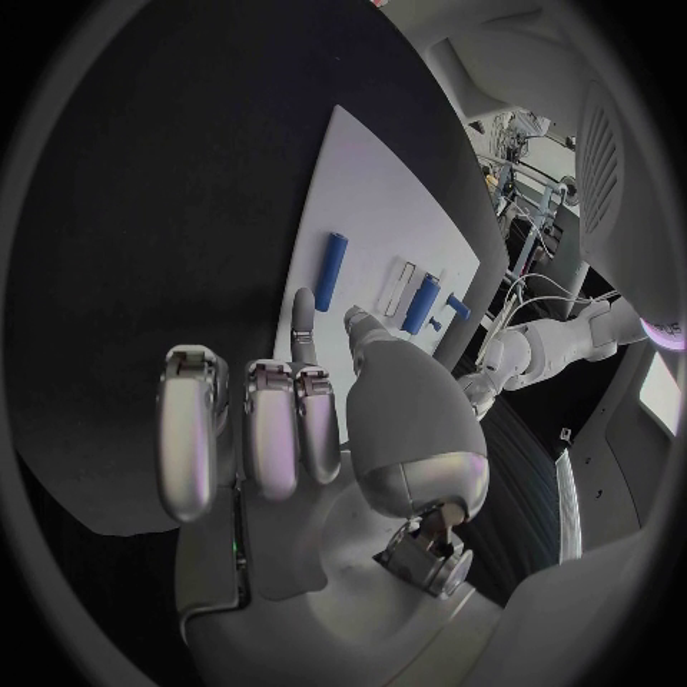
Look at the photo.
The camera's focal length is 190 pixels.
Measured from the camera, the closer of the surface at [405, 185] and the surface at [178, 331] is the surface at [178, 331].
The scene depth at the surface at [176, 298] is 0.097 metres.
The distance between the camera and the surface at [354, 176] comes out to 0.125 metres.
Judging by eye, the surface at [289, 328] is 0.163 metres from the camera.
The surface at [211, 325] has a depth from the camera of 0.122 metres.
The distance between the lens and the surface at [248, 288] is 0.127 metres.
